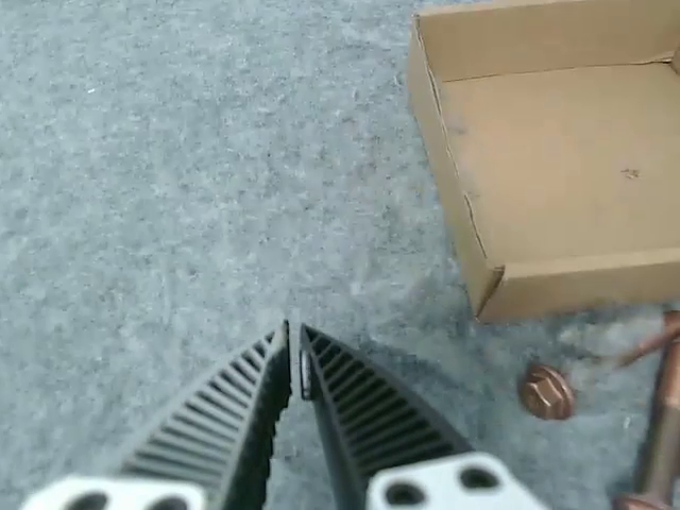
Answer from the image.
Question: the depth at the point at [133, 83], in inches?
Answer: 11.1 inches

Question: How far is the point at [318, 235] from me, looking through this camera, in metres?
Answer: 0.222 metres

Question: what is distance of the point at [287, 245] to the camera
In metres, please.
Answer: 0.220 metres

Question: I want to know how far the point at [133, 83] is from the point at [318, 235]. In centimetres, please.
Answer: 15.6 centimetres

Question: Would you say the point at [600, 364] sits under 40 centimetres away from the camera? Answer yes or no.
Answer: yes

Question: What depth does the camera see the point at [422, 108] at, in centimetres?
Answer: 23.8 centimetres

